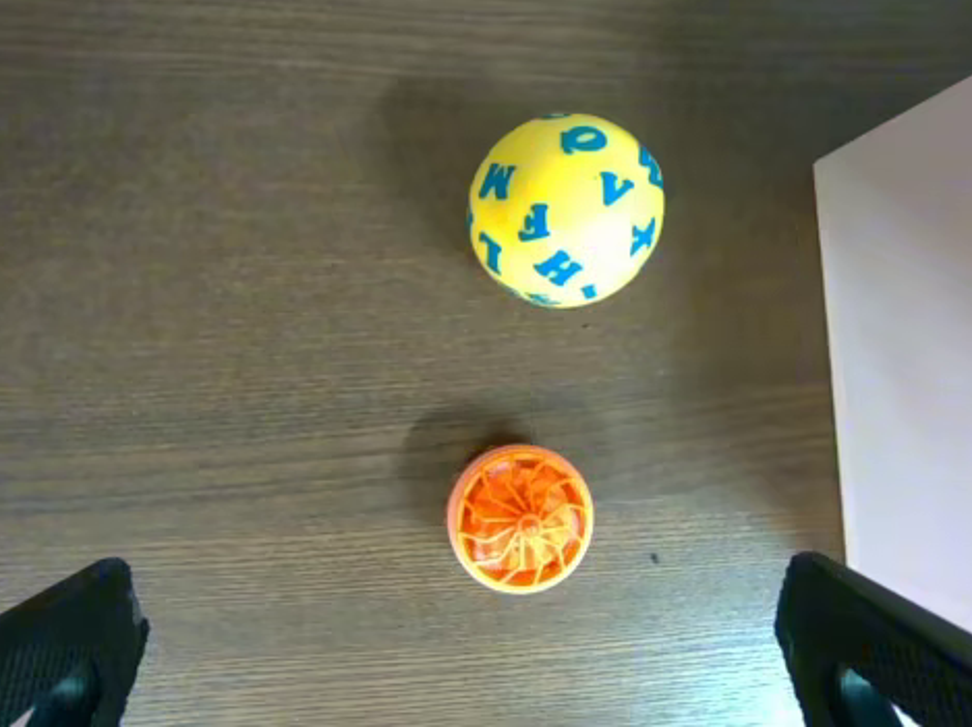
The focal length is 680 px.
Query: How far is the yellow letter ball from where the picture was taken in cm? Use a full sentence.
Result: The distance between the lens and the yellow letter ball is 20.4 cm.
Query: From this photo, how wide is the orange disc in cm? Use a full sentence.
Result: Width-wise, the orange disc comes in at 5.1 cm.
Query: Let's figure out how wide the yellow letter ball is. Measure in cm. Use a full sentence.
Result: The real width of the yellow letter ball is roughly 6.0 cm.
